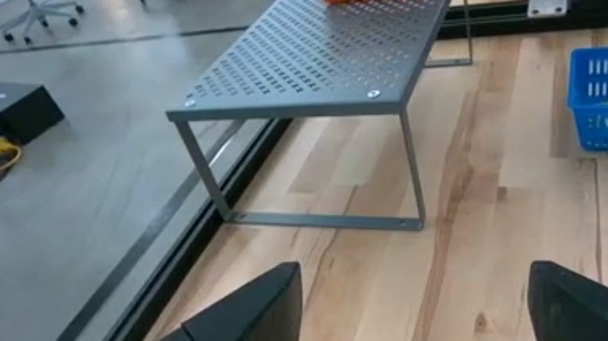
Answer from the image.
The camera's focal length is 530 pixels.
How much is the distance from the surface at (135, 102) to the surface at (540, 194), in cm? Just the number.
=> 288.7
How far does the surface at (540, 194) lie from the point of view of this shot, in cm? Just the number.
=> 44.6
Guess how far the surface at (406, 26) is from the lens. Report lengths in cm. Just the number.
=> 48.0
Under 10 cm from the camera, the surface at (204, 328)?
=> yes
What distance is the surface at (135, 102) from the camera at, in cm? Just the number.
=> 306.9
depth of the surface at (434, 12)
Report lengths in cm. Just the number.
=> 48.9
